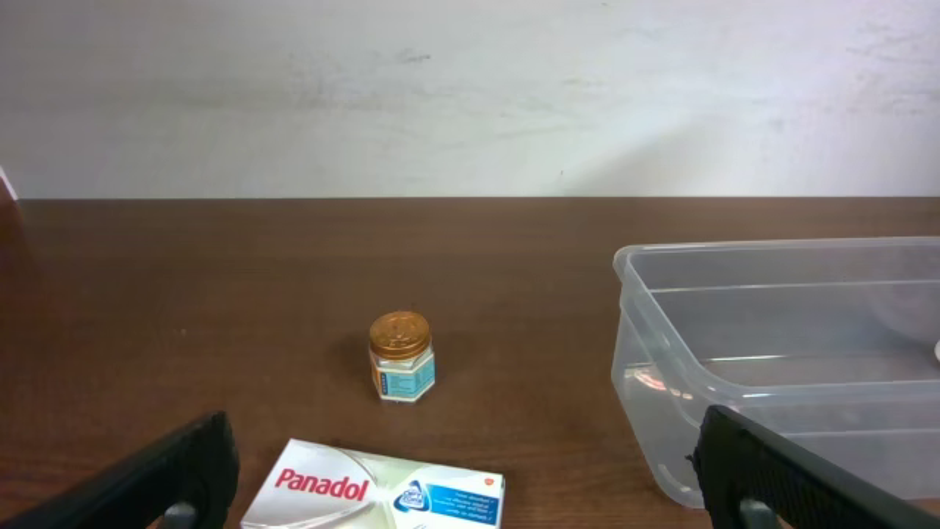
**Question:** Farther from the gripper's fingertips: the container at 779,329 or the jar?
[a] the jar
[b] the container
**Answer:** [b] the container

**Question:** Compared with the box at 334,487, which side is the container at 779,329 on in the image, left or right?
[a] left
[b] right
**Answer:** [b] right

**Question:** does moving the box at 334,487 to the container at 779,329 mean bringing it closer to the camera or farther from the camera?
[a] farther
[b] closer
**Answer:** [a] farther

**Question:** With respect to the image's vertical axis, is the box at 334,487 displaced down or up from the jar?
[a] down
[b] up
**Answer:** [a] down

